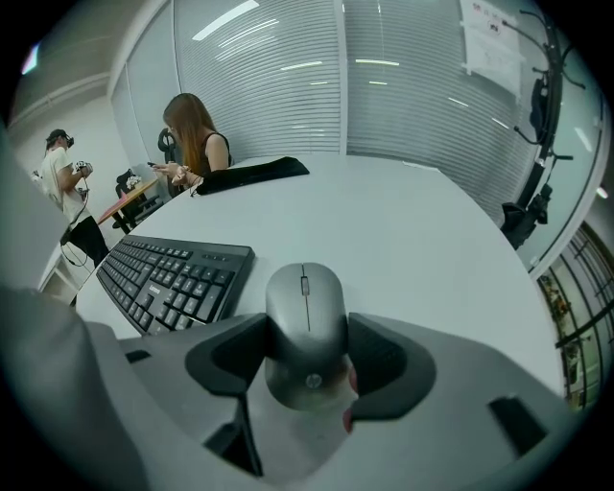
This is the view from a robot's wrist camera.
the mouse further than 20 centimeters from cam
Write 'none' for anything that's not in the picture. Nope
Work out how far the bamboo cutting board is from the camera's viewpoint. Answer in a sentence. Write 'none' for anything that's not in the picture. none
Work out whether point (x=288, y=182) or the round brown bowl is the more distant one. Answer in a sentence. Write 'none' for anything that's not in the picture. none
